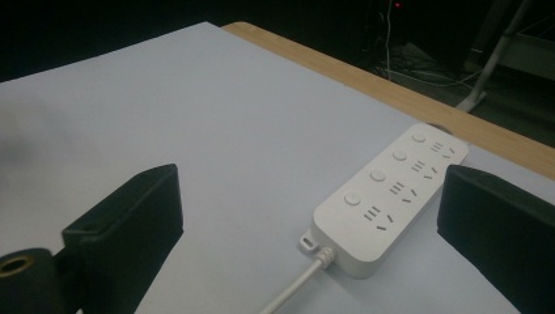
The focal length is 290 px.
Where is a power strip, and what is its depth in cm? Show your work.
Pixel: (386, 196)
Edges: (357, 174), (414, 220)
Size in the image = sqrt((414 - 357)^2 + (220 - 174)^2) = 73 px
Real size: about 6.6 cm
Distance = focal length * real size / size in the image = 290 * 6.6 / 73 = 26.2 cm
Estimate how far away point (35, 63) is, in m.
0.564
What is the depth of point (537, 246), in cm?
6.4
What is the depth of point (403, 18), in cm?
175.9
